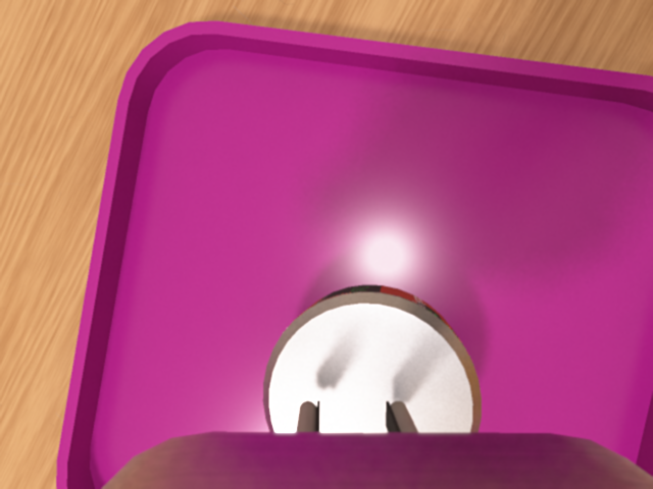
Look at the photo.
Operator: How far does the camera sit from the tray located at <360, 196> (cm)? Digits only.
Robot: 19.6
Operator: How far does the camera sit from the can located at <371, 365> (cm)? Digits only.
Robot: 16.1
Operator: How far does the camera sit from pixel <432, 361> (cm)? Digits only.
Robot: 15.8
Operator: How far does the camera sit from pixel <423, 176> (cm)? Digits only.
Robot: 19.1
Operator: How far does the camera sit from pixel <140, 70> (cm)? Digits only.
Robot: 19.4
Operator: How far does the camera sit from pixel <126, 116> (cm)? Digits only.
Robot: 19.6
Operator: Pixel <222, 350> is how far from the camera (cm)? Digits only.
Robot: 20.7
Operator: At what distance from the camera does pixel <112, 14> appear (cm)? Digits only.
Robot: 21.6
